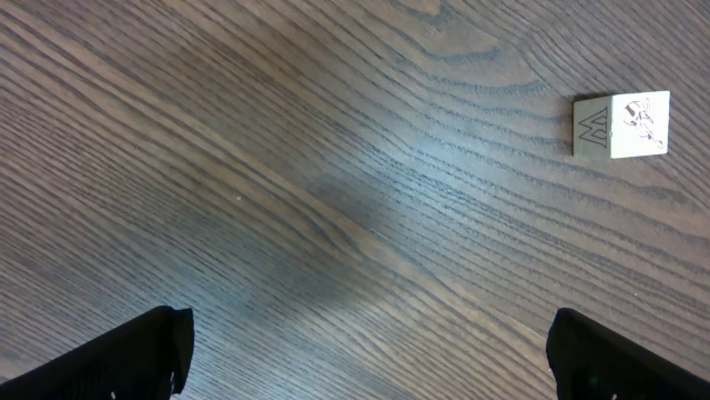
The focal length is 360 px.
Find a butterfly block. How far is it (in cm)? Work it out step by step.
Position in the image: (622, 120)
Endpoints: (619, 94), (624, 156)
Size in the image = sqrt((624 - 619)^2 + (156 - 94)^2) = 62 px
Physical size ≈ 3.1 cm
Distance = focal length * physical size / size in the image = 360 * 3.1 / 62 = 18.0 cm
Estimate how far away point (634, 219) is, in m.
0.217
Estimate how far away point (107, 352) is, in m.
0.068
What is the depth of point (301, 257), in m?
0.201
